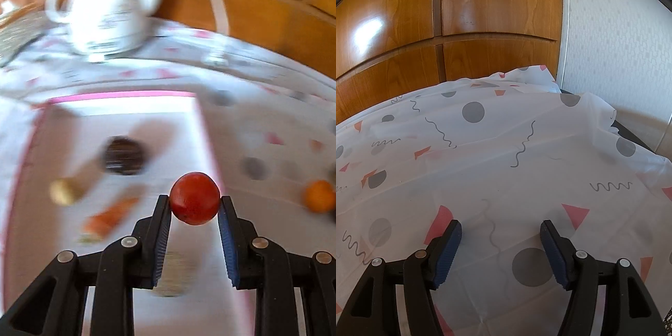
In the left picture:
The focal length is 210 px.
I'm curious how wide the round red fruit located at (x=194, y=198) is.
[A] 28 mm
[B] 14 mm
A

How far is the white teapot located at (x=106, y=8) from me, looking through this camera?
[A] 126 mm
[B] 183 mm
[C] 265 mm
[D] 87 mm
C

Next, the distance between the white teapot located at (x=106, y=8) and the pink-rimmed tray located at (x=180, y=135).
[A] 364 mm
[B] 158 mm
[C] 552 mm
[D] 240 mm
D

